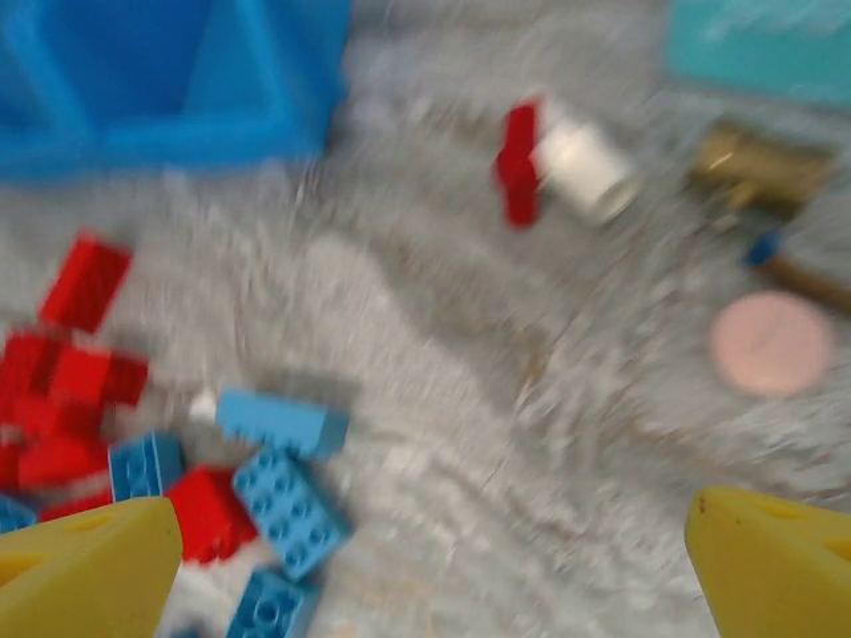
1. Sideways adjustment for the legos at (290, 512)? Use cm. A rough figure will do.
left 7 cm
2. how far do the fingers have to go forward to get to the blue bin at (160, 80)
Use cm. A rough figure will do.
approximately 34 cm
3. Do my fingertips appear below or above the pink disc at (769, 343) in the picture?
below
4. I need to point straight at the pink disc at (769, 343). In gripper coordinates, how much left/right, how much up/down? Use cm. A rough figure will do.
right 15 cm, down 4 cm
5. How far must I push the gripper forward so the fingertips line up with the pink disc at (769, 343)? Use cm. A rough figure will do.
approximately 14 cm
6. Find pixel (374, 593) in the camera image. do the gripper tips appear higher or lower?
higher
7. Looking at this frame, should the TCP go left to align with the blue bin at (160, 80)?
yes
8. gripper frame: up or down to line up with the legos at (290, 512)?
down
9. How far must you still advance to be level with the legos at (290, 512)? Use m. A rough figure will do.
approximately 0.13 m
